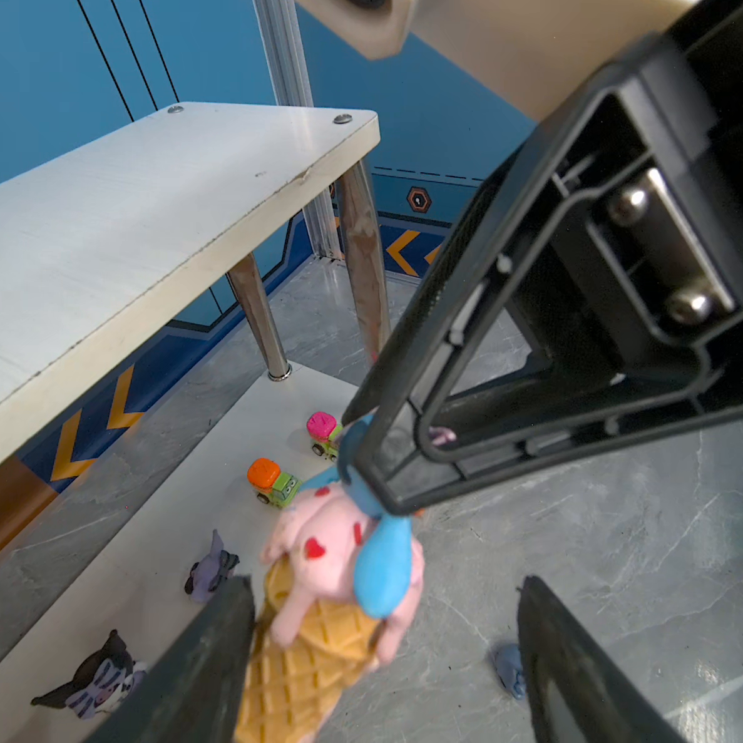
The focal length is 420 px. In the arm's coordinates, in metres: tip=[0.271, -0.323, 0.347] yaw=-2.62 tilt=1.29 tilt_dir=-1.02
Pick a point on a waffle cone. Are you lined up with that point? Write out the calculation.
Waffle cone: at (312, 655)
Spot straight below the gripper: (387, 598)
Offset right in the image: about -0.015 m
Offset up in the image: about -0.011 m
Image right, in the arm's axes = (cos(yaw), sin(yaw)) = (cos(-2.62), sin(-2.62)) = (-0.867, -0.498)
Image up, in the arm's axes = (-sin(yaw), cos(yaw)) = (0.498, -0.867)
Move = offset right * image right + offset up * image up = -0.015 * (-0.867, -0.498) + (-0.011) * (0.498, -0.867) = (0.008, 0.017) m
Goal = tip + move = (0.271, -0.323) + (0.008, 0.017) = (0.279, -0.306) m
Length of the move = sqrt(0.008^2 + 0.017^2) = 0.019 m
Lined up (within 0.02 m)? 0.019 < 0.02, so yes
